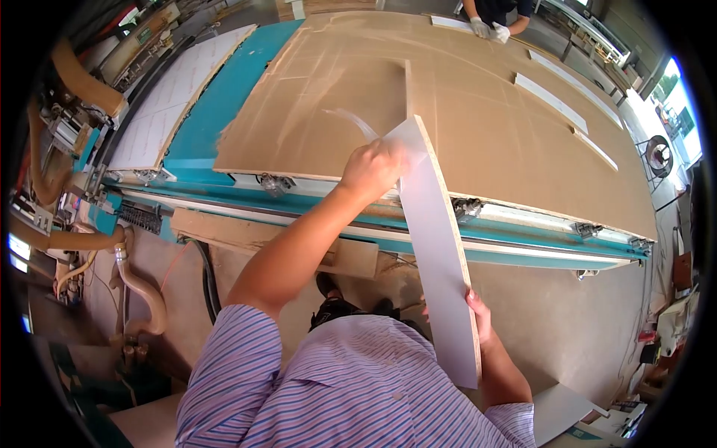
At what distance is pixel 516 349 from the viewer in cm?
127.6

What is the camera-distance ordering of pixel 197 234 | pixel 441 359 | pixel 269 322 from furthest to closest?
1. pixel 197 234
2. pixel 441 359
3. pixel 269 322

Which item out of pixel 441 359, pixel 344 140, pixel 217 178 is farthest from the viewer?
pixel 217 178

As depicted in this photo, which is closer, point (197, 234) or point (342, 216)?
point (342, 216)

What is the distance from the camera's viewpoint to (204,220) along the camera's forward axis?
1.075 metres

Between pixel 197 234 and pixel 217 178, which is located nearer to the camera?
pixel 217 178

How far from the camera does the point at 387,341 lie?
35.3cm

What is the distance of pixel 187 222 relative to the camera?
106.8 centimetres

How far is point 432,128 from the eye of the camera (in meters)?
0.654

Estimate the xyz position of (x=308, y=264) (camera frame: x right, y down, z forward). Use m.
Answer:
(-0.071, 0.066, 0.308)

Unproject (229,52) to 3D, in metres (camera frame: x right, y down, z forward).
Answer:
(-0.830, -1.053, 0.995)

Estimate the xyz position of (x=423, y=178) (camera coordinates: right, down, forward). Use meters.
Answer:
(0.102, -0.062, 0.351)

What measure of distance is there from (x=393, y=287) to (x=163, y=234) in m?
1.741

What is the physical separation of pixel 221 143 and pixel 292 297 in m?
0.737

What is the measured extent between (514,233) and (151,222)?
2.498 m

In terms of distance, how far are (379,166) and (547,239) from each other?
843 millimetres

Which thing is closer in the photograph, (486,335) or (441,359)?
(486,335)

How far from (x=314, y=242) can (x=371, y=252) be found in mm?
710

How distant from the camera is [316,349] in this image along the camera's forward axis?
0.279 metres

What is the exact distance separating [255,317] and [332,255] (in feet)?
2.288

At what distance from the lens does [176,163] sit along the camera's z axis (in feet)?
2.533

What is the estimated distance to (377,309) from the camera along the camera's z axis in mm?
1312

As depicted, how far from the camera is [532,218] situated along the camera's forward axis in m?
0.690
